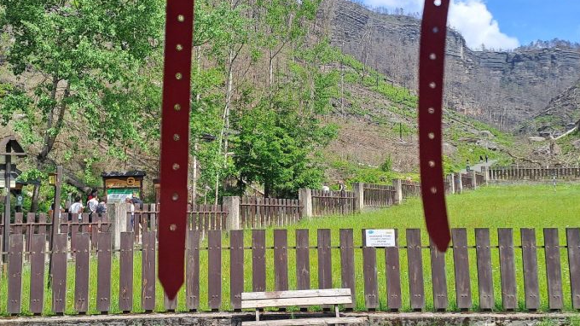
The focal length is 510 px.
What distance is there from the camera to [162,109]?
963 mm

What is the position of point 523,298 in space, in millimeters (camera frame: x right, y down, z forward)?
(3131, 1819, 6969)

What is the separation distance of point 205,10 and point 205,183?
7063 mm

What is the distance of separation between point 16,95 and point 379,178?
2315 cm

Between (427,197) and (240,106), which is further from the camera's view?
(240,106)

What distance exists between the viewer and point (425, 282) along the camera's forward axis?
8006 mm

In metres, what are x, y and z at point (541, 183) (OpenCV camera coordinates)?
(19.20, 1.61, 39.83)

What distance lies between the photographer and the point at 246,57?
25.3 metres

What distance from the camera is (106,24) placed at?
15074 mm

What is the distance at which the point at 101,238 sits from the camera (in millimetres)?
6650

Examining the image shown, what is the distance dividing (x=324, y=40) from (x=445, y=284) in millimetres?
18238

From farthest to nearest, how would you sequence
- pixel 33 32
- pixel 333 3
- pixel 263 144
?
pixel 263 144, pixel 33 32, pixel 333 3

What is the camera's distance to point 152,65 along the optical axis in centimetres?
1864

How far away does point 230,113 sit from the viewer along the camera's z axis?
78.6ft

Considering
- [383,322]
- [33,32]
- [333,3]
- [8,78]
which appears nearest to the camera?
[383,322]

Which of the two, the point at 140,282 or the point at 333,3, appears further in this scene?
the point at 333,3

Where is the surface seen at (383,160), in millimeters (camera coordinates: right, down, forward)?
(6671, -148, 36835)

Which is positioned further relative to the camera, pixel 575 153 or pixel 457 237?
pixel 575 153

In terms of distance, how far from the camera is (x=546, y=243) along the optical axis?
6.56 m

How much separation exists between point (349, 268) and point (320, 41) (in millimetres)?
18064

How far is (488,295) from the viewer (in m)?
6.53

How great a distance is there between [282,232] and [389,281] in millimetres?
1500

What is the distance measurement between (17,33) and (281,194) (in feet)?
43.4
